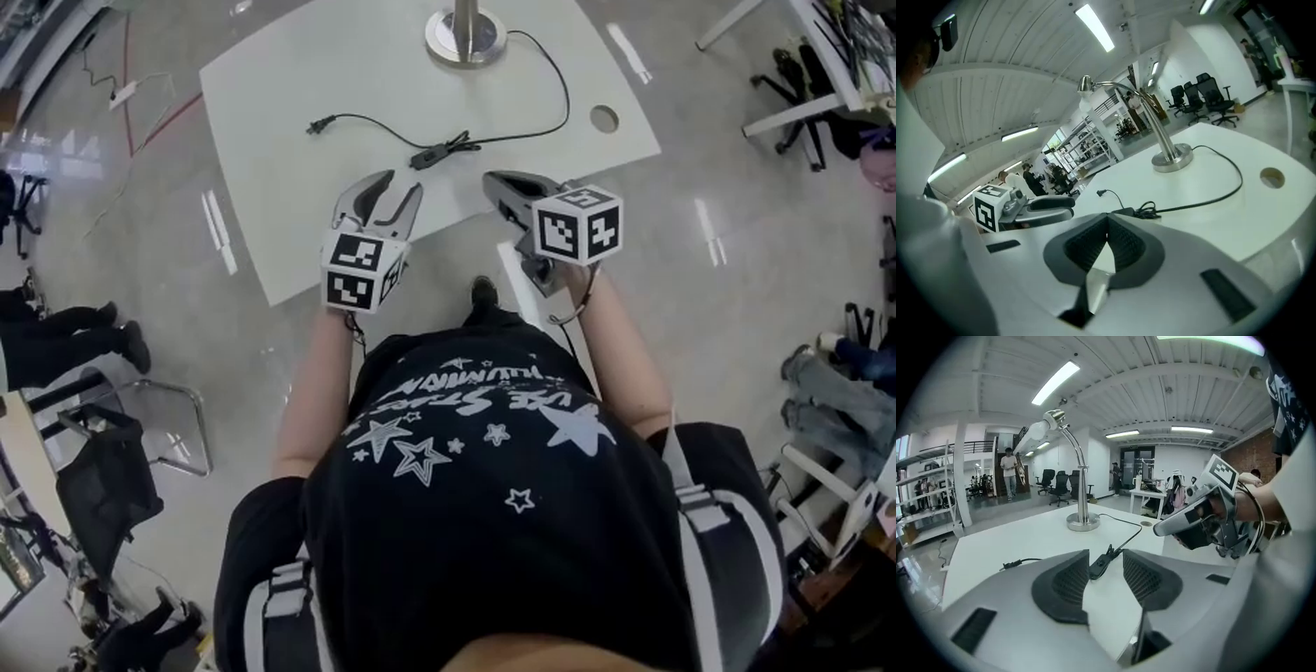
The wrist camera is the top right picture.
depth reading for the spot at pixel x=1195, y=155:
26 cm
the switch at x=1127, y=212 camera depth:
21 cm
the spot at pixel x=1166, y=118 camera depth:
420 cm
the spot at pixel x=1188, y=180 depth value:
21 cm
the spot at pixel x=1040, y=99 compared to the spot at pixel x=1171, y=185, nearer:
the spot at pixel x=1171, y=185
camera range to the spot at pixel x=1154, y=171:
35 cm
